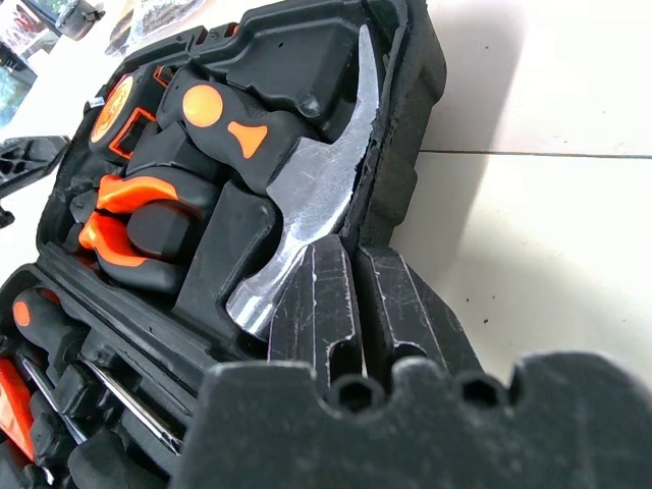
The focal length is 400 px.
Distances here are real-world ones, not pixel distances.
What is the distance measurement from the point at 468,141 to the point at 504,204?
31mm

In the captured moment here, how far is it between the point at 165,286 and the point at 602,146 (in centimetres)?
15.8

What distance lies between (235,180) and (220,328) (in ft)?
0.175

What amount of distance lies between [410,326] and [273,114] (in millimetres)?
96

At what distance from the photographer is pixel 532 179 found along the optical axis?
13.6cm

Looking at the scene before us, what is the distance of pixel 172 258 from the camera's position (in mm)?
169

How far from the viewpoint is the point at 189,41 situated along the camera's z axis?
200mm

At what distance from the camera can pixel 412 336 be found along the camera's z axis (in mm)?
64

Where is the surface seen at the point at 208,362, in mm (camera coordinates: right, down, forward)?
(-33, 35, 117)

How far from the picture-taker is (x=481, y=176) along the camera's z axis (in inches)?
5.72

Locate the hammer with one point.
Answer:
[306,173]

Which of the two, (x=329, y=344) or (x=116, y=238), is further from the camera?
(x=116, y=238)

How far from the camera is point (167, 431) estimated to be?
131 millimetres

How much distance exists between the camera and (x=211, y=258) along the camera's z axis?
137 millimetres

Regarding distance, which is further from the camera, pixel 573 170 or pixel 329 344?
pixel 573 170

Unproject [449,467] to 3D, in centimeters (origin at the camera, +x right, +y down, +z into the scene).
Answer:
(1.4, 2.5, 4.4)

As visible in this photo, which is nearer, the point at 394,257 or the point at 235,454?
the point at 235,454

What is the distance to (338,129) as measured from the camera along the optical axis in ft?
0.447
